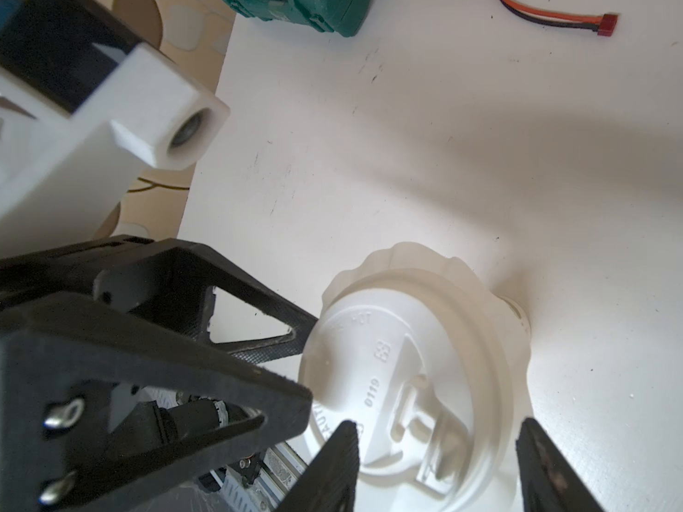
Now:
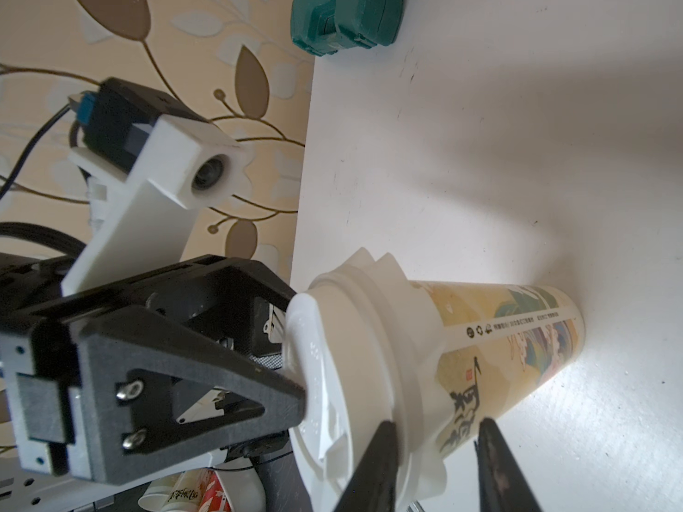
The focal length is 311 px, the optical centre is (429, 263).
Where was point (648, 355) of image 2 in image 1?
[580, 351]
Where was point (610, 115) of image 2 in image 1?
[563, 160]
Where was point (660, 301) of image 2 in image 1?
[591, 309]
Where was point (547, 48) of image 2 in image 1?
[515, 92]
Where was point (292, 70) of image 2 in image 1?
[197, 18]
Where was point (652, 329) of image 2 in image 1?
[584, 330]
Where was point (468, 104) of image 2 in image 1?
[436, 120]
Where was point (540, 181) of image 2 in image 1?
[502, 203]
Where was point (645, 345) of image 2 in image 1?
[579, 343]
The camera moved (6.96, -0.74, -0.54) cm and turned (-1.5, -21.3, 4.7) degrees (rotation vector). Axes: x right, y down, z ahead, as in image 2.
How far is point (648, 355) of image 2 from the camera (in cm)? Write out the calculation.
Match in image 1: (580, 351)
Lens distortion: small
Without the rotation = (580, 351) rotated by (1.5, 21.3, -4.7) degrees = (772, 347)
Disparity in x = 772 - 648 = 124 px
Pixels from centre = 772 - 429 = 343 px
Depth = (focal length × move right - pixels from centre × move ahead) / disparity = (311 × 6.96 - 343 × (-0.54)) / 124 = (2164.56 - (-185.22)) / 124 = 2349.78 / 124 = 18.9 cm
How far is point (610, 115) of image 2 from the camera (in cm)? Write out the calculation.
Match in image 1: (563, 160)
Lens distortion: small, but non-square pixels can throw off triangulation
Estimated depth ≈ 20.2 cm
